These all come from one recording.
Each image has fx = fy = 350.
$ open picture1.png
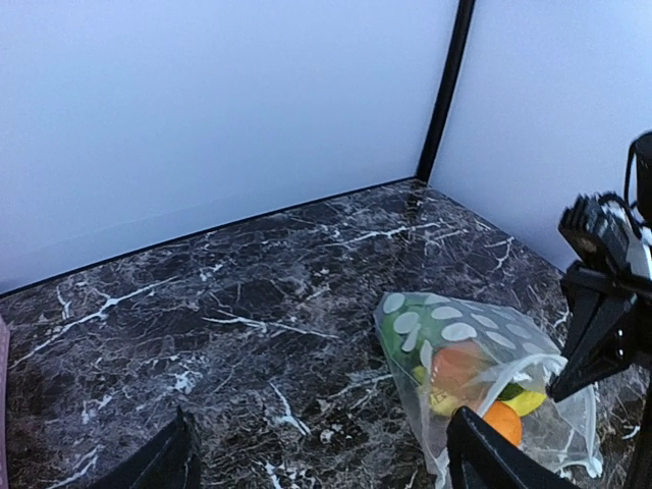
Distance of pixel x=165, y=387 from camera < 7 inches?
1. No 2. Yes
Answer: 1.
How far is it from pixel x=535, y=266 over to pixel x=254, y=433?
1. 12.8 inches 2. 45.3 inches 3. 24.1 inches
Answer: 3.
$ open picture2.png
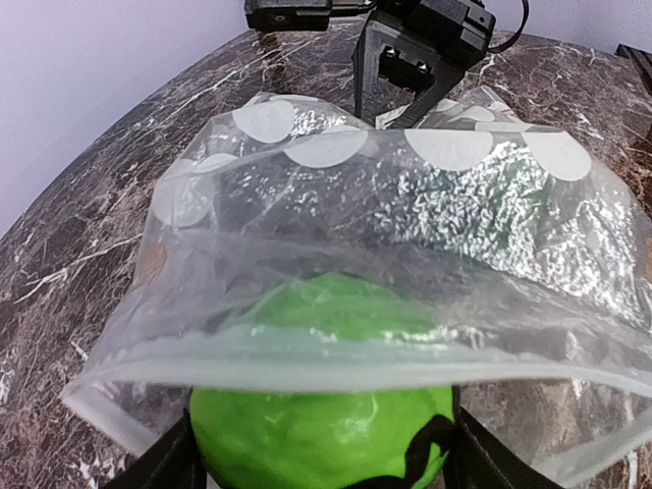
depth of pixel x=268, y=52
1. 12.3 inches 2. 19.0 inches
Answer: 2.
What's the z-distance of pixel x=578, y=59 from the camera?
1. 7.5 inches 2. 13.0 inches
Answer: 2.
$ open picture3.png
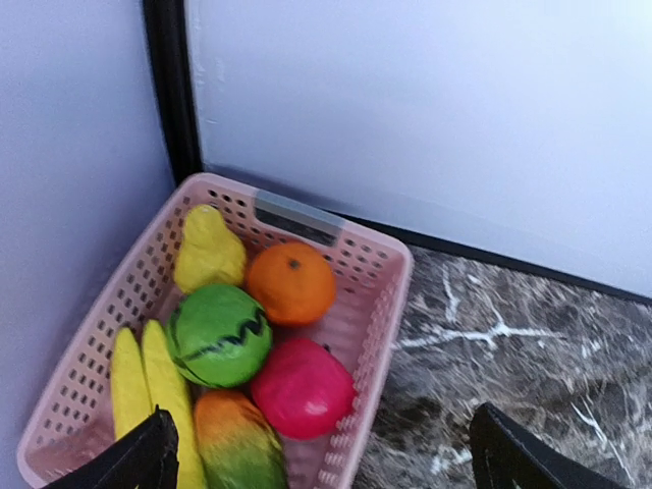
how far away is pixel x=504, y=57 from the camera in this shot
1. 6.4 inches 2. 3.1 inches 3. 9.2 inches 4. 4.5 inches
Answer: 3.
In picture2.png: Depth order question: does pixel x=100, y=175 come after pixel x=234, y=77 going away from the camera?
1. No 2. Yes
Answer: 1.
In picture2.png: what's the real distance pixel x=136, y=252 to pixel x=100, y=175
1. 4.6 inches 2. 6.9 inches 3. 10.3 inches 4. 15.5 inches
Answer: 2.
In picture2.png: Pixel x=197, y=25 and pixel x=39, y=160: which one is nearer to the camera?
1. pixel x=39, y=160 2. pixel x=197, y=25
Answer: 1.
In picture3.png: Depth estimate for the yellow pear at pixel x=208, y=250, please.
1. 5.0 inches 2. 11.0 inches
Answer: 2.
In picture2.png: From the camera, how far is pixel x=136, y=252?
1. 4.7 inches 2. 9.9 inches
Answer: 2.
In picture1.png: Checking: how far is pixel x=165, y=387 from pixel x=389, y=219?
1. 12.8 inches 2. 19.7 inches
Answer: 2.
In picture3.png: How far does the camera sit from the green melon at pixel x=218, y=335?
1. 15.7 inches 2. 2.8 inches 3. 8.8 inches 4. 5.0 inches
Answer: 3.
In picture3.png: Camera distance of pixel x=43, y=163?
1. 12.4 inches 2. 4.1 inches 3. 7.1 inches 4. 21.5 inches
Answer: 3.
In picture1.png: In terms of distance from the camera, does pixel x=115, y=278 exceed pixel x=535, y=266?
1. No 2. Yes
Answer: 1.
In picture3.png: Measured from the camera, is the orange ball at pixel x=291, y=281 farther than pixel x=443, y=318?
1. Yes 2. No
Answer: 2.
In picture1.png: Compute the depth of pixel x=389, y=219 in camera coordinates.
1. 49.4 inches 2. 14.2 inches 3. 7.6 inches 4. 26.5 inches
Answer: 4.
